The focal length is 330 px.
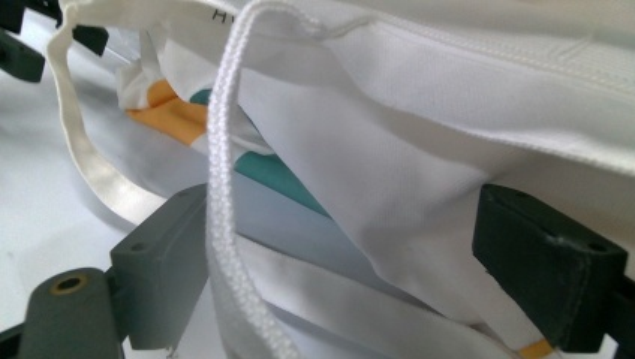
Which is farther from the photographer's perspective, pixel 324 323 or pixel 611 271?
pixel 324 323

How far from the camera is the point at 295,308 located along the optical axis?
0.491 ft

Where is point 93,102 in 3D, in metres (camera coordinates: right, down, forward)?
(-0.196, -0.069, 0.284)

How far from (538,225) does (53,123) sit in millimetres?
334

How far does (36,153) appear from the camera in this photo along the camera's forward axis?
0.240 meters

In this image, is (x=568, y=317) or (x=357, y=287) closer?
(x=568, y=317)

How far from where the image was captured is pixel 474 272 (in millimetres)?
105

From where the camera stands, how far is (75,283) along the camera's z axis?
0.203 feet

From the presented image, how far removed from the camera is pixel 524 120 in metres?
0.071

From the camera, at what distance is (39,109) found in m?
0.279

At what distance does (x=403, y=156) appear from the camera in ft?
0.325

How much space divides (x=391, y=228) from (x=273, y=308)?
0.243 ft

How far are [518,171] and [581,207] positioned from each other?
0.017 m

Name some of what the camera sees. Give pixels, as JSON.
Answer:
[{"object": "strap", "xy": [226, 186]}]

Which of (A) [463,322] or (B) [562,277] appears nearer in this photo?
(B) [562,277]

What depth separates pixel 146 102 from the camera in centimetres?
25.6

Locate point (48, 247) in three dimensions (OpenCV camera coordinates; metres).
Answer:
(-0.153, 0.039, 0.184)
